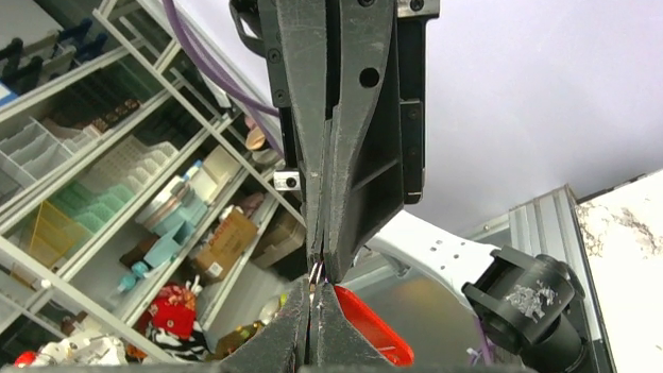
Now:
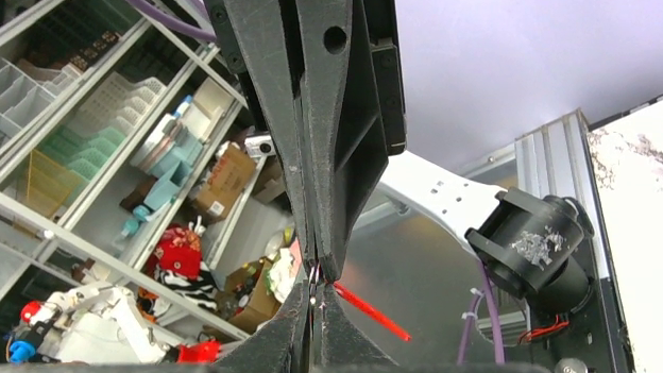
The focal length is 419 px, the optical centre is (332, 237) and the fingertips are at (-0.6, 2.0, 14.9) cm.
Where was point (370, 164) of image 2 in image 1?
[385, 202]
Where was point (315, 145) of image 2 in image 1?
[337, 157]
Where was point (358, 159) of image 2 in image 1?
[374, 196]
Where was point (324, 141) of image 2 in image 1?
[346, 155]
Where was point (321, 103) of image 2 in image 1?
[349, 125]
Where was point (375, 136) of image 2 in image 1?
[394, 181]
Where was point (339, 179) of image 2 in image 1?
[354, 198]
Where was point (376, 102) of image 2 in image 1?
[399, 148]
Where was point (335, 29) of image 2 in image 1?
[370, 69]
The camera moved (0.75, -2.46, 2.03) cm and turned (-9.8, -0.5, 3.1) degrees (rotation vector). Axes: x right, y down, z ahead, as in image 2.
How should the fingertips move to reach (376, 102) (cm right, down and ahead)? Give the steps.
Match in image 1: (399, 148)
Lens distortion: small
Corrected for the turn = (399, 148) rotated by (9.8, 0.5, -3.1) degrees = (399, 65)
Disparity in y = 65 - 102 = -37 px
Pixels from centre = 65 - 237 = -172 px
Depth = (focal length * move down - pixels from centre * move ahead) / disparity = (419 * (-2.46) - (-172) * 2.03) / (-37) = (-1030.74 - (-349.16)) / (-37) = -681.58 / (-37) = 18.4 cm
Right of the camera = (x - centre x) * depth / focal length = (376 - 332) * 18.4 / 419 = 1.9 cm
Down from the camera = (y - centre y) * depth / focal length = (102 - 237) * 18.4 / 419 = -5.9 cm
From the fingertips = (right, down, depth) - fingertips = (1.9, -5.9, 18.4) - (-0.6, 2.0, 14.9) = (2.5, -7.9, 3.5) cm
Between the fingers? no
